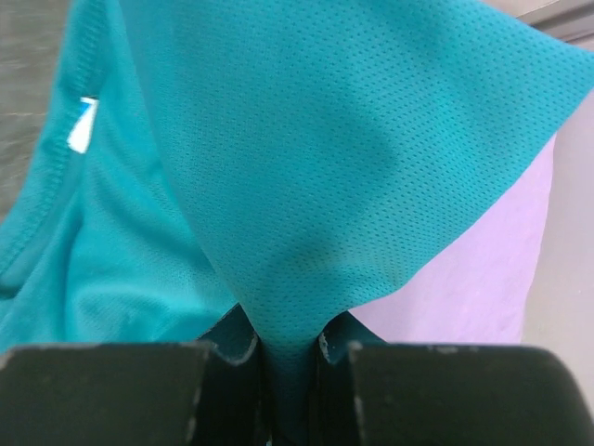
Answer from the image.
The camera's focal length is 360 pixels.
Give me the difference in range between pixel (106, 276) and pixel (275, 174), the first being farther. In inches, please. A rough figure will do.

3

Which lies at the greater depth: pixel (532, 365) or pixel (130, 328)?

pixel (130, 328)

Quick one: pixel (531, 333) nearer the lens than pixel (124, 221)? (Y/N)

N

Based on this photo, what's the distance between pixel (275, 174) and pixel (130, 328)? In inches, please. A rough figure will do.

5

